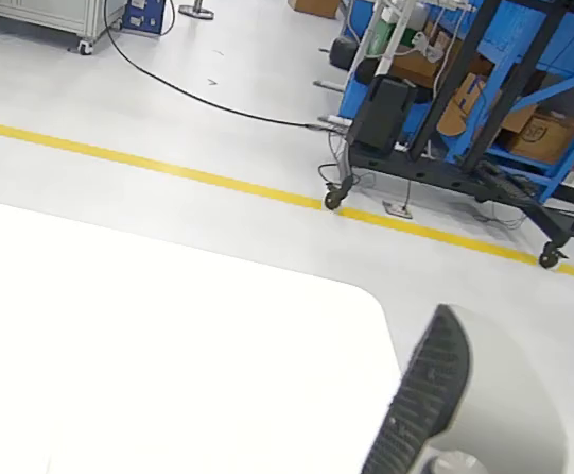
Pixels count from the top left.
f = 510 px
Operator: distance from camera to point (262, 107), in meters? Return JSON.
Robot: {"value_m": 3.07}
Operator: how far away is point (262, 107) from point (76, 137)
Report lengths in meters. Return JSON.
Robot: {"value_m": 1.23}
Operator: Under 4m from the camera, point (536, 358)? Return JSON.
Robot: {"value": true}
